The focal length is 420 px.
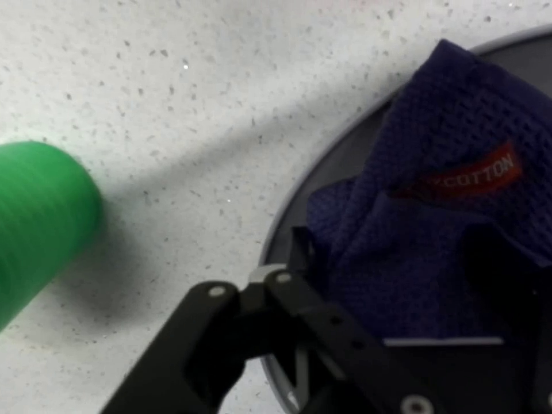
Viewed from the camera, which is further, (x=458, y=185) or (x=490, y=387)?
(x=458, y=185)

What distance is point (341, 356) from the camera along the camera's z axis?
3.18 inches

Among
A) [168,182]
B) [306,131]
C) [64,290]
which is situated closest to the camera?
[306,131]

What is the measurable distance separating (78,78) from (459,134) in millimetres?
156

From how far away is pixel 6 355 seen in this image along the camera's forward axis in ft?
0.917

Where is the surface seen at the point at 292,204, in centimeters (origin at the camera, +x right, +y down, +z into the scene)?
(0.7, -0.1, 17.2)

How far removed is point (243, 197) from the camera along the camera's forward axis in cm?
19.2

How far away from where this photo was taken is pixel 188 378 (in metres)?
0.088

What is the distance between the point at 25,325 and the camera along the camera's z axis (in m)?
0.263

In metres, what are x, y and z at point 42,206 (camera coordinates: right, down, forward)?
(-0.093, 0.000, 0.177)

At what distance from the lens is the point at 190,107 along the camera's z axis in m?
0.180

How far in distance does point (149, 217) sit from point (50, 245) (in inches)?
1.75

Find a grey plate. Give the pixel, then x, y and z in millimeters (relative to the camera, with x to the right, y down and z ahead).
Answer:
[543,62], at (90, -48, 133)

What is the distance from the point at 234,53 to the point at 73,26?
0.067 metres

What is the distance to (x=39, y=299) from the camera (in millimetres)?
251

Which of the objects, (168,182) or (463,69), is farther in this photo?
(168,182)

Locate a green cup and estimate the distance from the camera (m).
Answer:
(10, 219), 0.160 m

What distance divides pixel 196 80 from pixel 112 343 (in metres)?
0.166

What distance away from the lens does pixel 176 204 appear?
202mm
